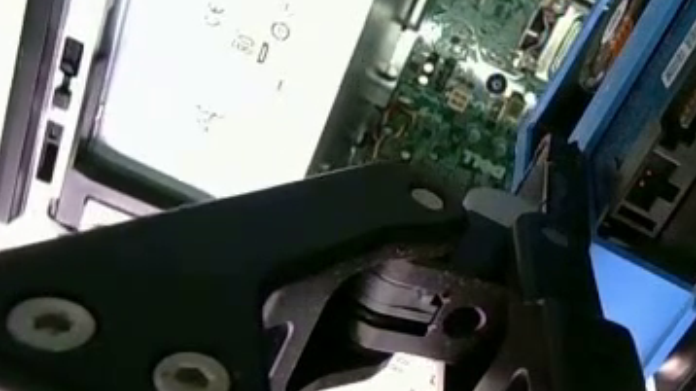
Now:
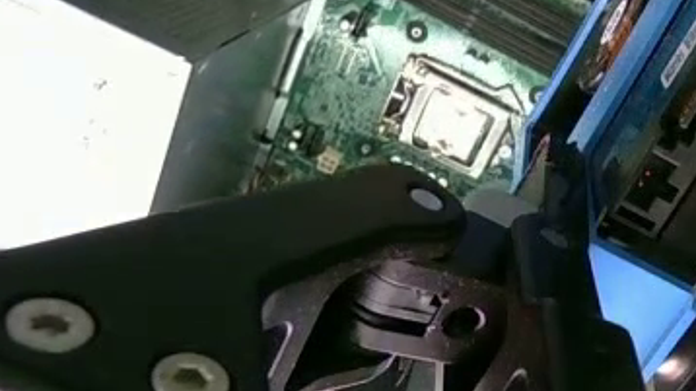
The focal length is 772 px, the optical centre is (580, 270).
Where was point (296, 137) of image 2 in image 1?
[426, 71]
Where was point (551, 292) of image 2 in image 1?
on the gripper
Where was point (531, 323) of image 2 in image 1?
on the gripper
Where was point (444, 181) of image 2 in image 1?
hidden
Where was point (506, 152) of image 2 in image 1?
hidden
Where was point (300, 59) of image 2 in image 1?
out of view
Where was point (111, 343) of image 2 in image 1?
on the gripper
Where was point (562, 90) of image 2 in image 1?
on the gripper
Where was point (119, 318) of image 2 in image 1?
on the gripper
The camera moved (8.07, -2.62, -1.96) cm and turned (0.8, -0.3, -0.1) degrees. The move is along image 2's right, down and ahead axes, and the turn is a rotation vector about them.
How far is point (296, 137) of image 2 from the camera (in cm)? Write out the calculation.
Same point in image 1: (426, 71)
Lens distortion: small
With the camera's turn undone = (426, 71) rotated by (-0.8, 0.3, 0.1) degrees = (431, 82)
Parallax in x = 431 - 296 = 135 px
Pixels from centre = 431 - 580 = -149 px
Depth = (focal length * move right - pixels from centre * move ahead) / parallax = (772 * 8.07 - (-149) * (-1.96)) / 135 = (6230.04 - 292.04) / 135 = 5938 / 135 = 44.0 cm
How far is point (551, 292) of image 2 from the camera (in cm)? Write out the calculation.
Same point in image 1: it moves with the camera, so can't triangulate
Depth ~ 10.3 cm
